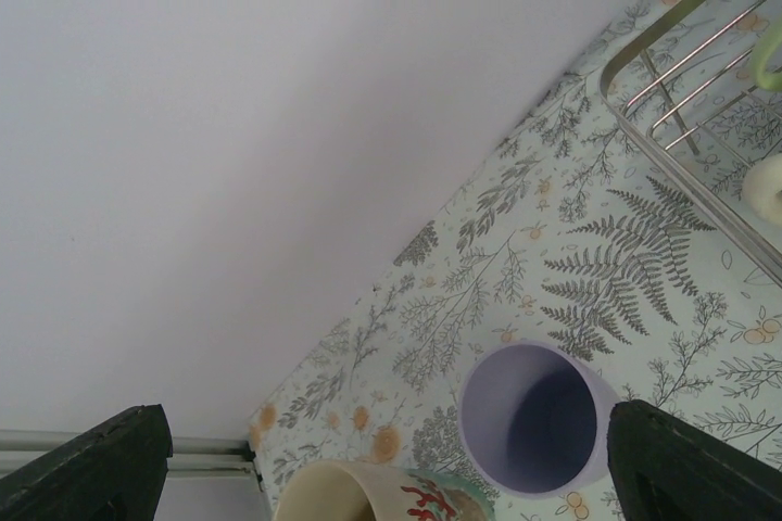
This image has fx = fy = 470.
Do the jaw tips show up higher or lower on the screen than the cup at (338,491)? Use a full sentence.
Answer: In the photo, the jaw tips appear higher than the cup at (338,491).
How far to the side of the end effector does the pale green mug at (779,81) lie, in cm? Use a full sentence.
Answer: For the fingers to line up with the pale green mug at (779,81), the hand should shift 23.1 cm to the right.
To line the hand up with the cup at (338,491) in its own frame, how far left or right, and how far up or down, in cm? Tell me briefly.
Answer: Shift 2.7 cm to the left and 17.9 cm down.
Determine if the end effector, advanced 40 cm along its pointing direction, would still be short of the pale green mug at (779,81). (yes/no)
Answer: No
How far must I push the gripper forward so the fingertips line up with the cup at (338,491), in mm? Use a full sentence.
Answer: For the fingertips to be even with the cup at (338,491), the arm must advance 128 mm.
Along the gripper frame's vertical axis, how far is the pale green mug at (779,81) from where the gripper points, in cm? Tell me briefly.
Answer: Move the gripper 5.1 cm up.
